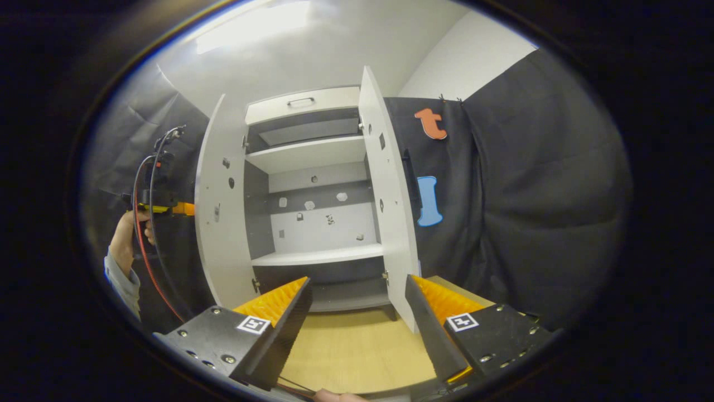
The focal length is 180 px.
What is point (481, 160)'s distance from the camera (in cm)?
87.0

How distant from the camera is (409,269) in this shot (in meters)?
0.314

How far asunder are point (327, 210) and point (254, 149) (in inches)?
18.49

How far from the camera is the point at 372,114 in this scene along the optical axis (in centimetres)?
41.8

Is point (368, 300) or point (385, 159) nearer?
point (385, 159)

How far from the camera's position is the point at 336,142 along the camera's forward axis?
1.998 ft

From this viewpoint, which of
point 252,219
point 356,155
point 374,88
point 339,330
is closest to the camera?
point 374,88

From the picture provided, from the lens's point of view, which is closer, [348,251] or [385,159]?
[385,159]

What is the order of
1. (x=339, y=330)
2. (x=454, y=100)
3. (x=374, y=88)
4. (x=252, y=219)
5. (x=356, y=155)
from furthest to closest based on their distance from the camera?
(x=454, y=100), (x=356, y=155), (x=252, y=219), (x=339, y=330), (x=374, y=88)

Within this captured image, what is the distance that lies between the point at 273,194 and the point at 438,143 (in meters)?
0.985

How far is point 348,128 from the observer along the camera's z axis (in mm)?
766

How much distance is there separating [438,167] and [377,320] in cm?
92.9

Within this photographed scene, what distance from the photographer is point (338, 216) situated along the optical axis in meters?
0.846

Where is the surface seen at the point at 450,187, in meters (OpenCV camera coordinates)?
(0.530, -0.117, 0.924)

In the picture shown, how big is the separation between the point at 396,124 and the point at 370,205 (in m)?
0.606

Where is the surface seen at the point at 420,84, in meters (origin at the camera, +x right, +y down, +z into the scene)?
(0.713, -1.581, 1.519)

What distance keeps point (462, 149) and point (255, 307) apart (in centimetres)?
116.1

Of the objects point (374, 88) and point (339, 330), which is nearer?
point (374, 88)

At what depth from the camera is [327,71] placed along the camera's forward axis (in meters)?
1.477

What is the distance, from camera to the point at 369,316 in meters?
0.586

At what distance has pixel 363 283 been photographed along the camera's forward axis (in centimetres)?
78.1

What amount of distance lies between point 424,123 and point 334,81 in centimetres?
152.2

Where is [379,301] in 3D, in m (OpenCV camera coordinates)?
(0.077, 0.403, 0.575)
